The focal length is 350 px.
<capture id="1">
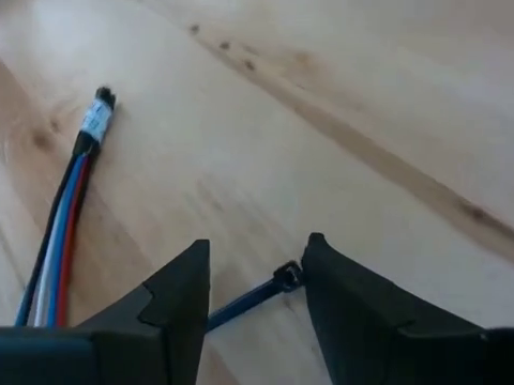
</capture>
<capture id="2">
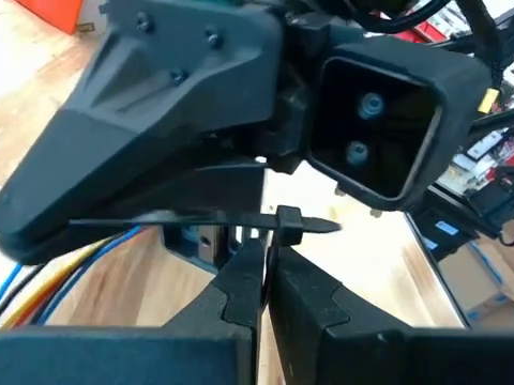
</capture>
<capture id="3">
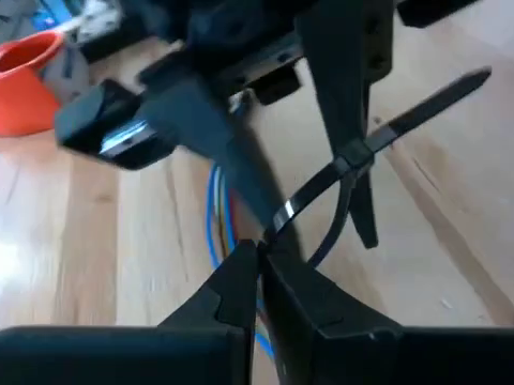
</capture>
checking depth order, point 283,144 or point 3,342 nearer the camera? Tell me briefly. Depth-wise, of point 283,144 and point 3,342, the nearer is point 3,342.
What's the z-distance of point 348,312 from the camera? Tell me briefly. The distance between the lens and point 348,312 is 6.3 cm.
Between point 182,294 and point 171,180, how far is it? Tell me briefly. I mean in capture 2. The distance separating point 171,180 and point 182,294 is roughly 11.1 cm.
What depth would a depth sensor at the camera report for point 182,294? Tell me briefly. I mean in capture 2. Measured from the camera, point 182,294 is 19.5 cm away.
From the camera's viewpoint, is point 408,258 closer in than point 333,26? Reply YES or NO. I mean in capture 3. NO
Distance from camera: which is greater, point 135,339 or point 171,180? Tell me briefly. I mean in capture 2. Of the pair point 135,339 and point 171,180, the one farther out is point 171,180.
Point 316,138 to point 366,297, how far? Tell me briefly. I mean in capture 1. The segment joining point 316,138 and point 366,297 has a length of 6.9 cm.
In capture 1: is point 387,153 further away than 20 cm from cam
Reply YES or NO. NO
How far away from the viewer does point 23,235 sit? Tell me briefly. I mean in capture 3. Point 23,235 has a depth from the camera of 24.6 cm.
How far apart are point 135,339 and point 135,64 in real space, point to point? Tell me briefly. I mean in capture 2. Point 135,339 and point 135,64 are 9.1 cm apart.
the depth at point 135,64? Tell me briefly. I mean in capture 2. Point 135,64 appears at a camera distance of 10.3 cm.
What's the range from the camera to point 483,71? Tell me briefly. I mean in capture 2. The estimated depth of point 483,71 from the camera is 11.4 cm.
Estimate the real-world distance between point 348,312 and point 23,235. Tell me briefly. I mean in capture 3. The direct distance between point 348,312 and point 23,235 works out to 26.5 cm.
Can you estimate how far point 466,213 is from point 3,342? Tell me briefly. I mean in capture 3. The distance of point 3,342 from point 466,213 is about 18.4 cm.
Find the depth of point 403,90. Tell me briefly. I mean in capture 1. Relative to the camera, point 403,90 sits at a depth of 12.8 cm.
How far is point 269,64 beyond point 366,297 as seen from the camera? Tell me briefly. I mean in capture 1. Depth-wise, point 269,64 exceeds point 366,297 by 7.9 cm.
